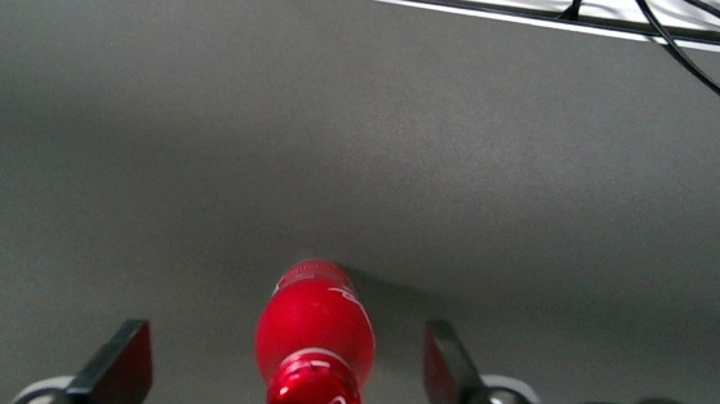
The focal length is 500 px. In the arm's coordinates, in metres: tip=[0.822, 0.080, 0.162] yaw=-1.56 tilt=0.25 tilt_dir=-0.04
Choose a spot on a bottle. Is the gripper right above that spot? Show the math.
Bottle: pixel (314, 333)
Going straight down, the gripper lands at: (287, 312)
Gap right in the image: about 0.010 m
Gap up in the image: about -0.005 m
Image right, in the arm's axes = (cos(yaw), sin(yaw)) = (cos(-1.56), sin(-1.56)) = (0.011, -1.000)
Image up, in the arm's axes = (-sin(yaw), cos(yaw)) = (1.000, 0.011)
Move = gap right * image right + gap up * image up = 0.010 * (0.011, -1.000) + (-0.005) * (1.000, 0.011) = (-0.005, -0.010) m
New position = tip + move = (0.822, 0.080) + (-0.005, -0.010) = (0.817, 0.070) m
Length of the move = sqrt((-0.005)^2 + (-0.010)^2) = 0.011 m
Lined up (within 0.02 m)? 0.011 < 0.02, so yes
